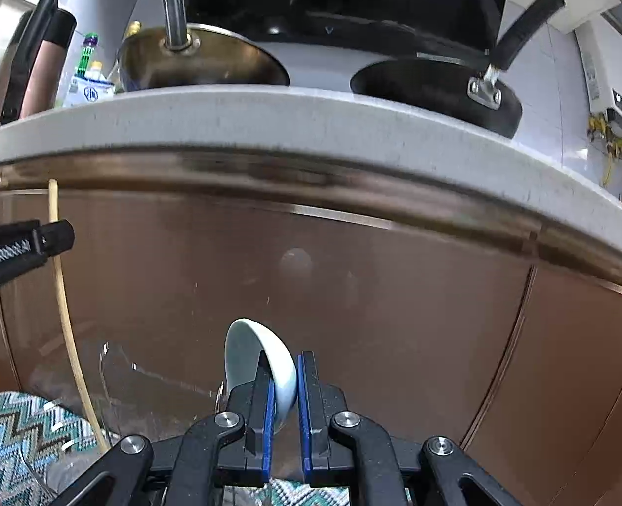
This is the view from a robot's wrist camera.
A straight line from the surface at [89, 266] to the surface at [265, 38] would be 76 centimeters long.
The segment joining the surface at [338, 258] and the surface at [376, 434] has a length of 14 centimeters.
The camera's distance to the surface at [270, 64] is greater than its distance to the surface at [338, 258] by 21 centimeters.
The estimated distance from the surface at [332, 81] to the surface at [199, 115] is 66 centimeters.
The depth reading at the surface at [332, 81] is 72 centimeters.
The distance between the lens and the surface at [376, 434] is 7 centimeters.
